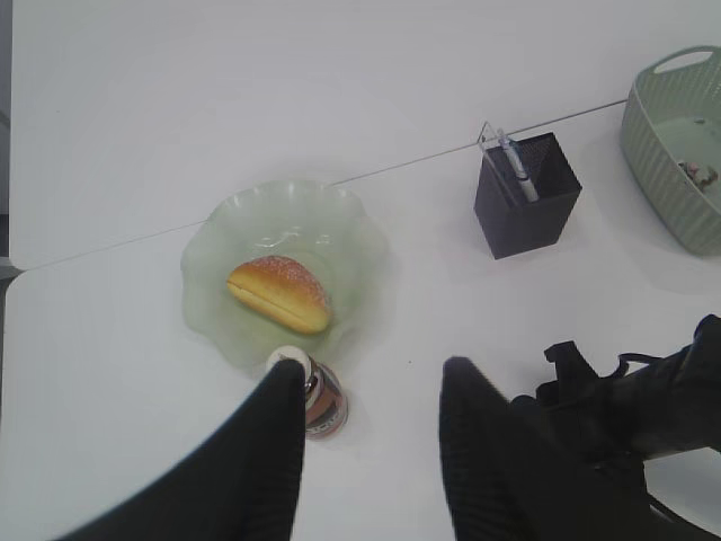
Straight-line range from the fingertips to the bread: 0.44 m.
